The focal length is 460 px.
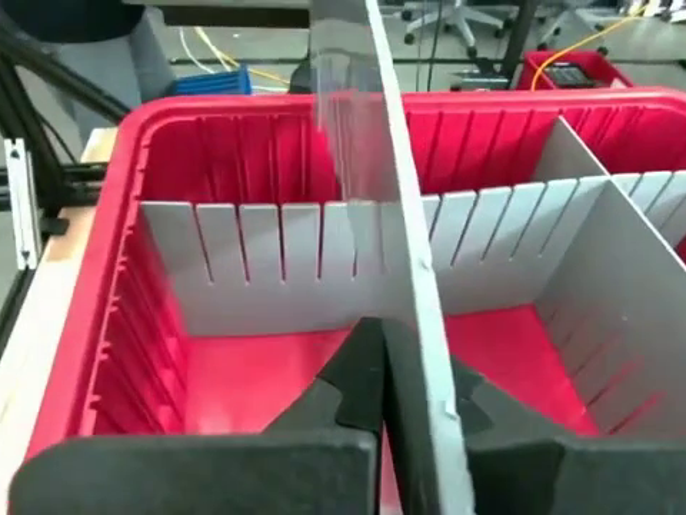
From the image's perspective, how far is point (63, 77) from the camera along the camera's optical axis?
50.3 centimetres

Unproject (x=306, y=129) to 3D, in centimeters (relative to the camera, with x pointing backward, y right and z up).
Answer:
(-33.8, -2.6, 9.3)

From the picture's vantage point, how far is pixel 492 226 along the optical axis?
335 millimetres

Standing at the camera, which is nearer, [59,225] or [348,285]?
[348,285]

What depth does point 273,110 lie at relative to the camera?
33.0 cm

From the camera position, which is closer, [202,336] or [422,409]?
[422,409]

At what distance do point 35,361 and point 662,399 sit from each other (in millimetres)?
526

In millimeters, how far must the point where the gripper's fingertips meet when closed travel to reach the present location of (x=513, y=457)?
65

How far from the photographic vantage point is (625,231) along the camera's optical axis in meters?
0.308

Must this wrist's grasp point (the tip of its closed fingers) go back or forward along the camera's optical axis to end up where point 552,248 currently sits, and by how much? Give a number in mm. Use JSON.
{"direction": "forward", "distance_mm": 255}

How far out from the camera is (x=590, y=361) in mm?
350

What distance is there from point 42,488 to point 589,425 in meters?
0.393

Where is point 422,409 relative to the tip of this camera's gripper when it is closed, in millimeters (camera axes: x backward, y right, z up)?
(45, 1, -2)

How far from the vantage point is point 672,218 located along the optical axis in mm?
351

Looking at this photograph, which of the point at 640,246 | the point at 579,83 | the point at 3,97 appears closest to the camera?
the point at 640,246

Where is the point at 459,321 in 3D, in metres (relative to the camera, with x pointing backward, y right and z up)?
(-0.408, 0.102, -0.056)

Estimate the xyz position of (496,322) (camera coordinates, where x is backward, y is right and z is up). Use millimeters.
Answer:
(-409, 135, -57)

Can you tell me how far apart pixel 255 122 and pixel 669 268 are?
0.284 metres

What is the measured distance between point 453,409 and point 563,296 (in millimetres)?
358

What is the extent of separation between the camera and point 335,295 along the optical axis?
1.185 ft

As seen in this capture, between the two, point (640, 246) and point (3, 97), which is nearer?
point (640, 246)

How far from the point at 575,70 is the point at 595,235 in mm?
2456

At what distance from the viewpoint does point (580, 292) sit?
1.175 ft

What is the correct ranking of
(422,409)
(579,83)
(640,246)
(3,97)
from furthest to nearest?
(579,83), (3,97), (640,246), (422,409)

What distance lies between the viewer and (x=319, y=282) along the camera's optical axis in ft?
1.148

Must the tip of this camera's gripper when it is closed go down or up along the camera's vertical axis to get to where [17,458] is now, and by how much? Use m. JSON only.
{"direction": "down", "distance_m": 0.152}

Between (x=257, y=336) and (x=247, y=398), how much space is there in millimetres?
56
